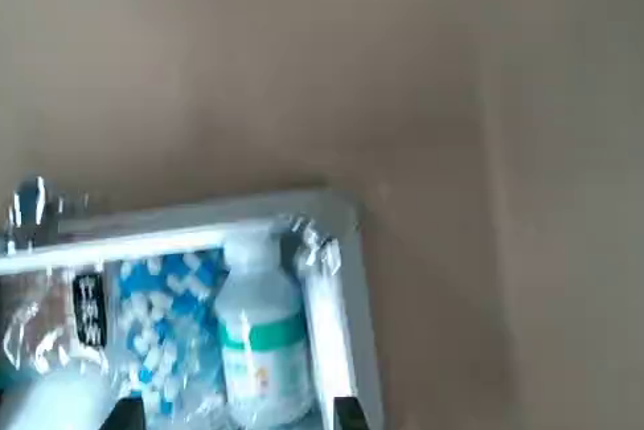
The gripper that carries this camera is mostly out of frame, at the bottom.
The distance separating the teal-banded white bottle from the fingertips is 9.5 cm.
